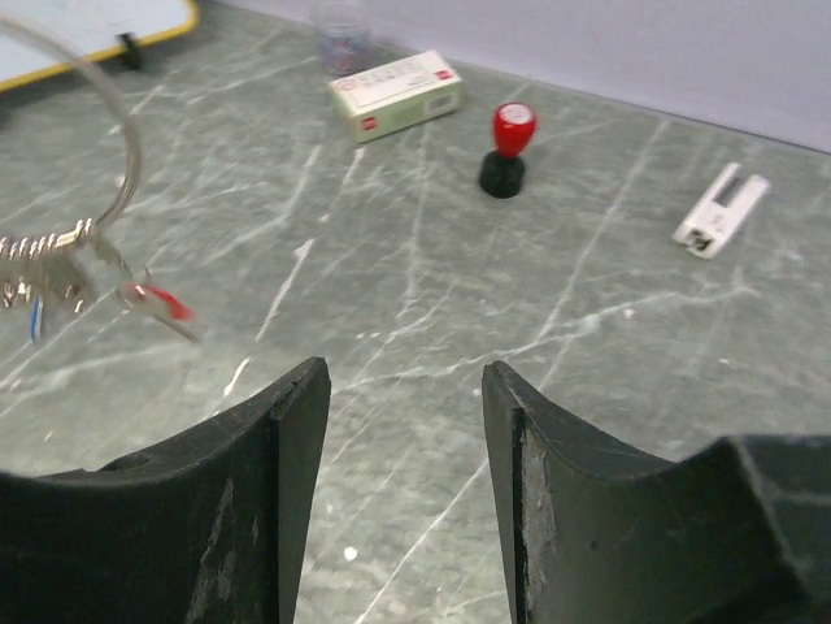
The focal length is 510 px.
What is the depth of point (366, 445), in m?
0.334
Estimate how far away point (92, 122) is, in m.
0.475
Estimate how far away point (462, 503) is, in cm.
31.9
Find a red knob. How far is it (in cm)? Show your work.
Position in the image: (514, 120)
Endpoints: (515, 102), (515, 157)
Size in pixels = 157 - 102 = 55 px
Actual size ≈ 4.3 cm
Distance = focal length * actual size / size in pixels = 510 * 4.3 / 55 = 39.9 cm
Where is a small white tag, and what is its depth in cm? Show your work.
Position in the image: (731, 198)
Endpoints: (702, 195), (740, 225)
Size in pixels = sqrt((740 - 702)^2 + (225 - 195)^2) = 48 px
Actual size ≈ 3.9 cm
Distance = focal length * actual size / size in pixels = 510 * 3.9 / 48 = 41.4 cm
